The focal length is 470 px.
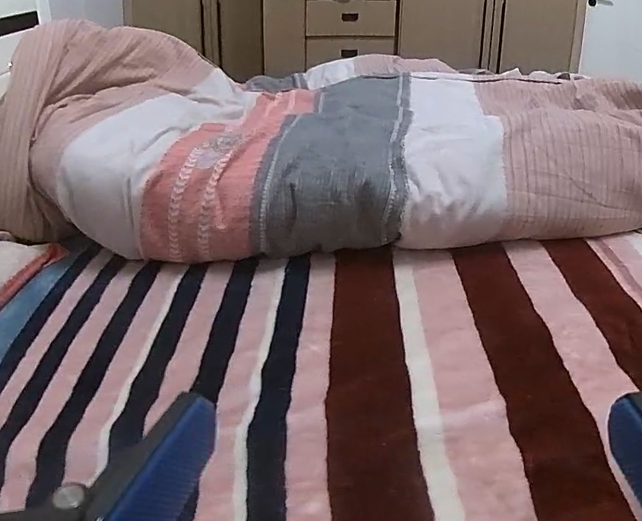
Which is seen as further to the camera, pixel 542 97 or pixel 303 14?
pixel 303 14

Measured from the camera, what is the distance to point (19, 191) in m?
0.605

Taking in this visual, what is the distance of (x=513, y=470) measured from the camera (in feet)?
1.042

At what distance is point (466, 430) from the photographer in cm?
35.7

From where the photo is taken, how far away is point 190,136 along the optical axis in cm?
64.4

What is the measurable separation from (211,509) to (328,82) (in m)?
0.975

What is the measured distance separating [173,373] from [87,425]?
0.351ft

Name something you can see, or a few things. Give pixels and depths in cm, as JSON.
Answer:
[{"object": "bed", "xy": [385, 430], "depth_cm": 36.9}, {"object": "rolled duvet", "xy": [385, 163], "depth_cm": 57.8}]

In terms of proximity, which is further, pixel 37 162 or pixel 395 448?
pixel 37 162

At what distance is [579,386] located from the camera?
37.4cm

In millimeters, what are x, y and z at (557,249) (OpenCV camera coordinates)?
(328, -16, 595)

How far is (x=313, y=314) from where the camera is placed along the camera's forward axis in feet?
1.732

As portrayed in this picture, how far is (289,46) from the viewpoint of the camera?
5.858ft

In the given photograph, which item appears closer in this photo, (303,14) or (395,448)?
(395,448)

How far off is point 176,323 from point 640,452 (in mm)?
510

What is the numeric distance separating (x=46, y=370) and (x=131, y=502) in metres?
0.485

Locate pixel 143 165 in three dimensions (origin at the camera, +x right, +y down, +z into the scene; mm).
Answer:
(-239, -123, 581)

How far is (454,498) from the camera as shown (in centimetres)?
31.0
